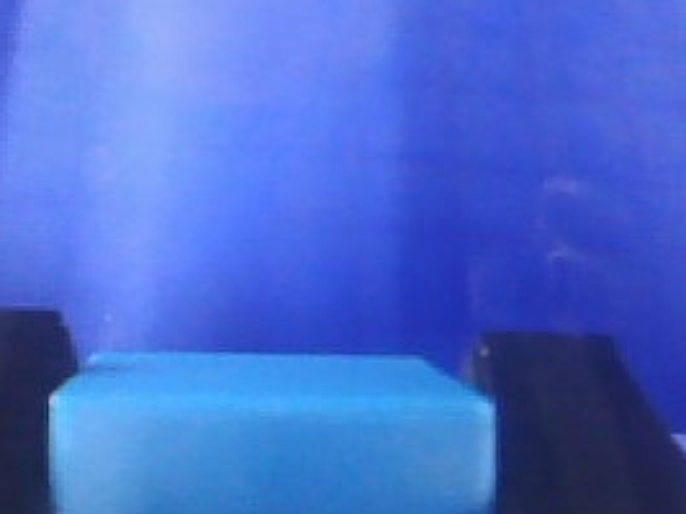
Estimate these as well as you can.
Could you tell me how far apart pixel x=381, y=124 and pixel x=283, y=510 really are?
Options: 34.9 cm | 63.8 cm
34.9 cm
what is distance of pixel x=283, y=510 to the camera
Options: 14.1 cm | 9.6 cm
9.6 cm
Compare the depth of pixel x=271, y=206 and pixel x=527, y=335; which is closer to the camera?
Options: pixel x=271, y=206 | pixel x=527, y=335
pixel x=527, y=335
Tell me the distance from the viewpoint to pixel x=479, y=271.
Options: 41.6 cm | 25.4 cm
41.6 cm
Checking: how far is pixel x=175, y=142 from my camera right now?
Options: 83.0 cm | 42.0 cm
42.0 cm
Give me the range from the camera to pixel x=381, y=124.
Options: 43.9 cm | 9.2 cm | 20.1 cm | 4.2 cm
43.9 cm
From the viewpoint of this shot, is pixel x=443, y=240 under 20 cm away?
Options: No | Yes
No
What's the length of the vector from pixel x=271, y=206 to pixel x=479, y=271?
Options: 7.0 cm | 12.4 cm
7.0 cm
